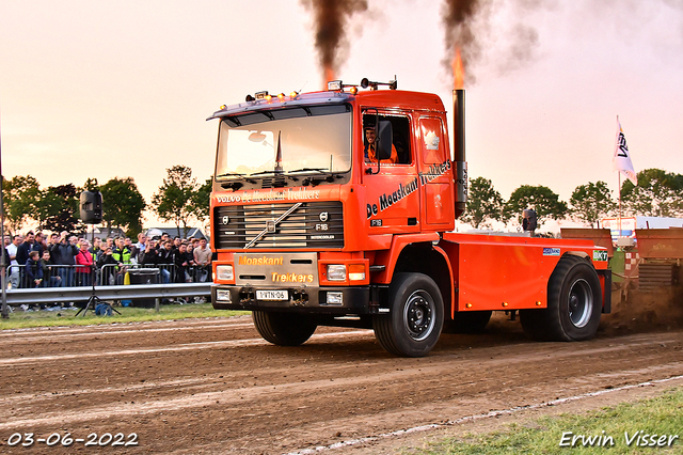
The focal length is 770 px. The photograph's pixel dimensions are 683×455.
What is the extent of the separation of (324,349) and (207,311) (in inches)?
278

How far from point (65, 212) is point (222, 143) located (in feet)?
231

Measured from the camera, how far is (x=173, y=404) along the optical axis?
6.75m

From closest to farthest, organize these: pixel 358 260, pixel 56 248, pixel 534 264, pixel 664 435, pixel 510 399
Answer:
pixel 664 435 < pixel 510 399 < pixel 358 260 < pixel 534 264 < pixel 56 248

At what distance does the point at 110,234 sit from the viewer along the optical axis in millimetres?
64625

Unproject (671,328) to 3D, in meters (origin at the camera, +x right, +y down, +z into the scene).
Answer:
(5.83, 1.78, 13.52)

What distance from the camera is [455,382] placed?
7.98 meters

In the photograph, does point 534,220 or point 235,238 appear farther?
point 534,220

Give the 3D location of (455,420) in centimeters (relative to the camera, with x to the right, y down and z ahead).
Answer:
(93, 157, 627)

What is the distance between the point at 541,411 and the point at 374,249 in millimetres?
3249

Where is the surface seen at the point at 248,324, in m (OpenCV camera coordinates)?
(-1.76, 1.82, 14.45)

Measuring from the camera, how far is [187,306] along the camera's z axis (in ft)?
60.6

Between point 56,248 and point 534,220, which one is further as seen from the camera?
point 56,248

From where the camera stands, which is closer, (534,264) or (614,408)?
(614,408)

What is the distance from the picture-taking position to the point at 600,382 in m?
8.10

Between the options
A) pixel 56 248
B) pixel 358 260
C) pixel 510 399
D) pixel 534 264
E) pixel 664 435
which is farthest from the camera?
pixel 56 248

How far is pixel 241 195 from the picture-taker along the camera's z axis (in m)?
9.88

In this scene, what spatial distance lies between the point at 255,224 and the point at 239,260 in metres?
0.53

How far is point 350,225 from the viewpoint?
902cm

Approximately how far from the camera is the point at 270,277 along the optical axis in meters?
9.69

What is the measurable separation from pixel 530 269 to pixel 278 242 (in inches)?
160

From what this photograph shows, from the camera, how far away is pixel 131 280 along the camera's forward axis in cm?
1808

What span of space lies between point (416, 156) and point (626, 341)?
15.4ft
